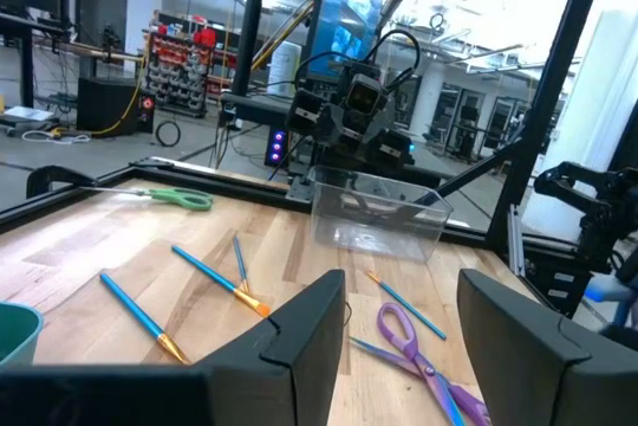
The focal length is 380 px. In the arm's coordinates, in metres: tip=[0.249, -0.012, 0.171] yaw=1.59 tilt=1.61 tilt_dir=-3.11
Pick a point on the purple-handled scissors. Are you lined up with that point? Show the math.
Purple-handled scissors: at (451, 395)
Where the gripper would land if lowered straight down: below the image
Gap right in the image ~ 0.115 m
Gap up in the image ~ 0.192 m
Image right, in the arm's axes = (cos(yaw), sin(yaw)) = (cos(1.59), sin(1.59)) = (-0.019, 1.000)
Image up, in the arm's axes = (-sin(yaw), cos(yaw)) = (-1.000, -0.019)
Move = gap right * image right + gap up * image up = 0.115 * (-0.019, 1.000) + 0.192 * (-1.000, -0.019) = (-0.194, 0.111) m
Goal = tip + move = (0.249, -0.012) + (-0.194, 0.111) = (0.055, 0.099) m
Length of the move = sqrt((-0.194)**2 + 0.111**2) = 0.224 m
Lined up (within 0.02 m)? 0.224 >= 0.02, so no
